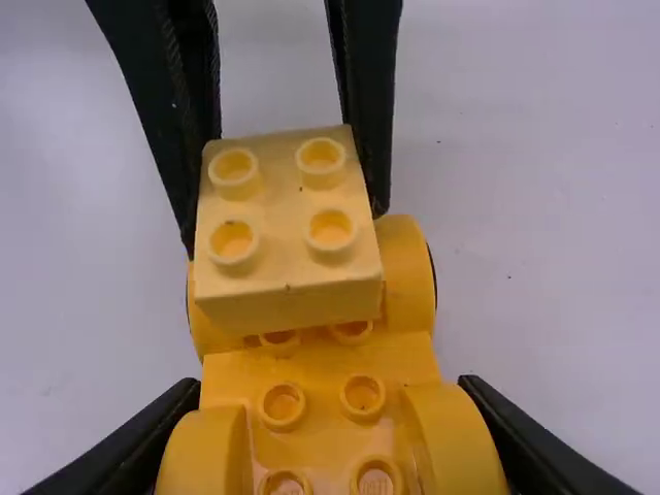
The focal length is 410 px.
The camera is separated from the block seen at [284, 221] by 7.6 centimetres.
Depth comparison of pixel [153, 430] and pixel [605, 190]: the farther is pixel [605, 190].
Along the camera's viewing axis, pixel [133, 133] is 17.9 centimetres out.
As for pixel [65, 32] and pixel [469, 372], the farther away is pixel [65, 32].
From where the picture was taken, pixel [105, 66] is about 22.1 centimetres away.
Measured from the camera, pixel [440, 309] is 11.7 centimetres away.
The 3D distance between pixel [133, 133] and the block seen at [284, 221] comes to 13.8 centimetres.
